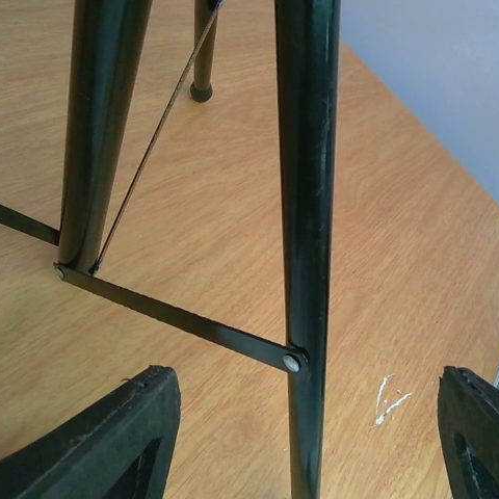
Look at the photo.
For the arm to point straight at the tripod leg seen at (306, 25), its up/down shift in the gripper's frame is 7.7 centimetres up.
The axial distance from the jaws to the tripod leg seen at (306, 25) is 2.2 centimetres.
